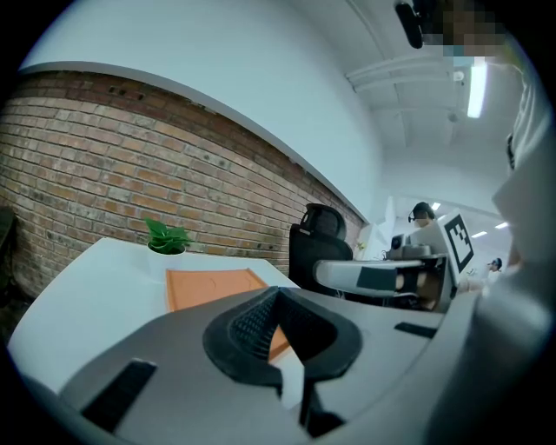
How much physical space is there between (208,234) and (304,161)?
0.77 meters

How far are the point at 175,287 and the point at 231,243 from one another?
0.57 metres

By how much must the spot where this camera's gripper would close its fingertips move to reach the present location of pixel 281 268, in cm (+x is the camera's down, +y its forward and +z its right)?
(34.6, 100.6, 1.9)

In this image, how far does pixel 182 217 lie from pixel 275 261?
746mm

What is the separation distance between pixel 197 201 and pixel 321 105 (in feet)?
3.75

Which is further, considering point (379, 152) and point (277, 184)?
point (379, 152)

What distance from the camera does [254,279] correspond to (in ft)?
1.22

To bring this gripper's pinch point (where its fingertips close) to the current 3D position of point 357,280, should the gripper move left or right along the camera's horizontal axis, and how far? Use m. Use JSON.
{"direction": "right", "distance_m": 0.062}

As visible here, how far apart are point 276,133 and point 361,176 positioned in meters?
1.40

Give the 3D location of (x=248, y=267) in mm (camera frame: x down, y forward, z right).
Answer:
(217, 610, -150)

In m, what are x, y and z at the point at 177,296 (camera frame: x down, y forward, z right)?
(0.144, 0.198, -0.196)

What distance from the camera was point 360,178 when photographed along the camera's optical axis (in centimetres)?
150.4

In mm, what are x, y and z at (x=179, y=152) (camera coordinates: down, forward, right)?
(-338, 498, -478)

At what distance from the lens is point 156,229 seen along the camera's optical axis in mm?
285

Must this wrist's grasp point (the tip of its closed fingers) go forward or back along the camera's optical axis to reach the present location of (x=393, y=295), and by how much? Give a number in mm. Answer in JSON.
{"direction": "back", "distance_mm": 24}

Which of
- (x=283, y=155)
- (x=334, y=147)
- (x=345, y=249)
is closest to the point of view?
(x=345, y=249)

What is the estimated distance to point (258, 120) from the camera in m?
0.57

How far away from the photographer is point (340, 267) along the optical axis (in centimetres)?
11.0

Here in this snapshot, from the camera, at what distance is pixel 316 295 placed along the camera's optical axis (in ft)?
0.29

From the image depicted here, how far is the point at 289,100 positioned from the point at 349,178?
3.284 ft

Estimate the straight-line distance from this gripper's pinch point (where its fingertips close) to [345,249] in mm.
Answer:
505

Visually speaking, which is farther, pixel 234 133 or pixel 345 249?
pixel 234 133

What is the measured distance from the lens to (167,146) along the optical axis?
455 mm

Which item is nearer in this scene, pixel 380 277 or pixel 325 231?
pixel 380 277

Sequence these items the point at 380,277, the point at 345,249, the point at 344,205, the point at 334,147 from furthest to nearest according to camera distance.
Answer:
1. the point at 344,205
2. the point at 334,147
3. the point at 345,249
4. the point at 380,277

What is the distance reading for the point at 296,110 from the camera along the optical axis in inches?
27.28

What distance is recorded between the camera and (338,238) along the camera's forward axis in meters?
0.56
